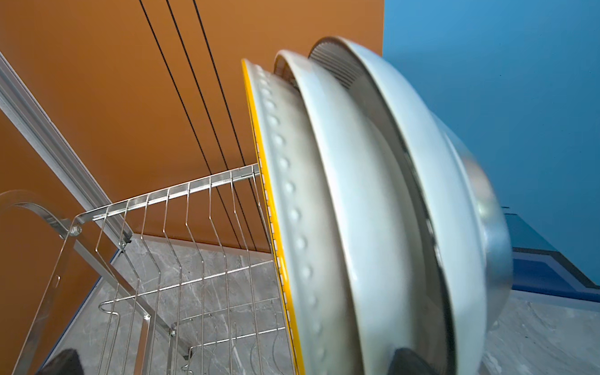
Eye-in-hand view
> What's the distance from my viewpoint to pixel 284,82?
135 millimeters
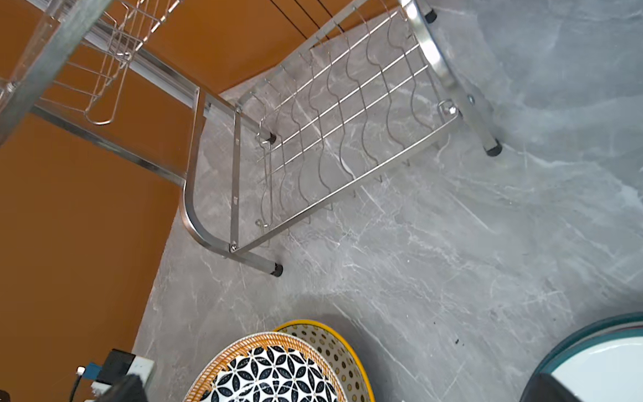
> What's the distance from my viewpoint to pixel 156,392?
597 millimeters
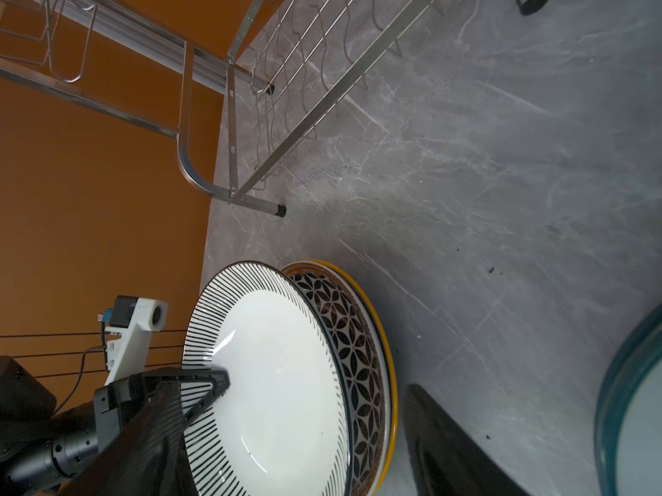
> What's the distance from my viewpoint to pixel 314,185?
360 millimeters
